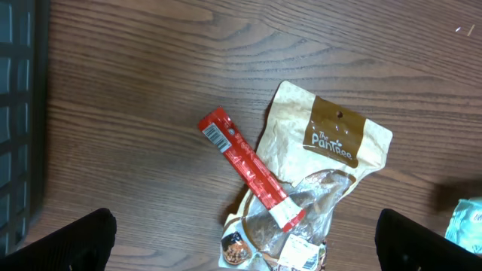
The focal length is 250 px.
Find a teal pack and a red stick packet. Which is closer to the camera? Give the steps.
Teal pack: at (464, 229), depth ≈ 30.7 cm
Red stick packet: at (216, 126), depth ≈ 27.0 cm
Compare the depths: 27.0 < 30.7
Answer: red stick packet
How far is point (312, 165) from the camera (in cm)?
27.3
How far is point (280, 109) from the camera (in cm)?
26.9
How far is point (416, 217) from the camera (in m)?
0.33
